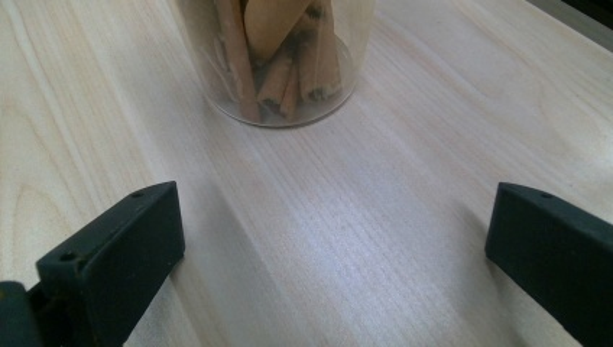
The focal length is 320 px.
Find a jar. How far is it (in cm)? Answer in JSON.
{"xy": [278, 49], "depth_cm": 9.4}
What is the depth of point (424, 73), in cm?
12.9
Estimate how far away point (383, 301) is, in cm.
8.9
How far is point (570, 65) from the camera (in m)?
0.131
